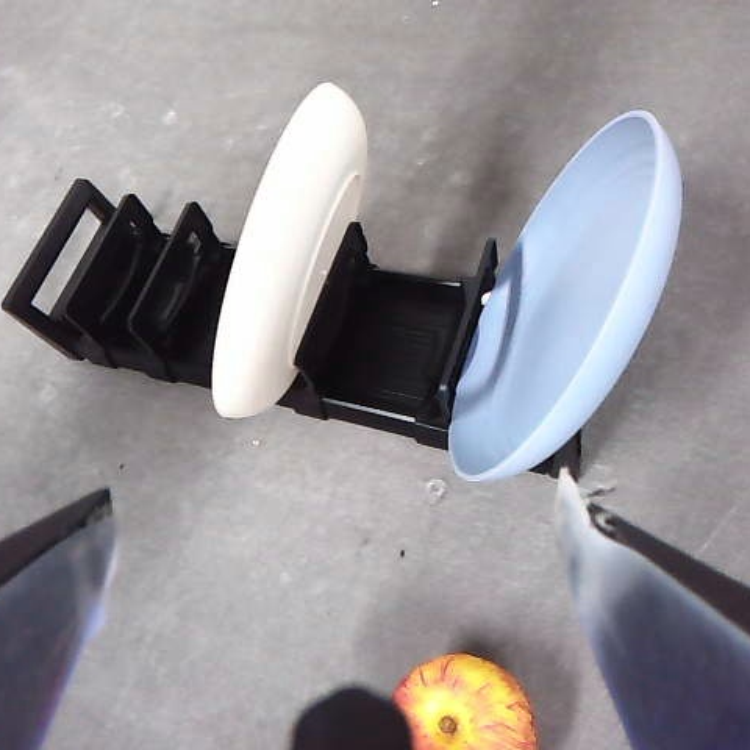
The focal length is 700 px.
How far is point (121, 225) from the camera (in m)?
0.53
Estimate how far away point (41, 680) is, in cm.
10.3
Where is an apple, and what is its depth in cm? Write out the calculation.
Location: (461, 705)
Edges: (394, 701), (528, 701)
Size in pixels = 528 - 394 = 134 px
True size ≈ 6.2 cm
Depth = focal length × true size / size in pixels = 700 × 6.2 / 134 = 32.4 cm
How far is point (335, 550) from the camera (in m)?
0.43
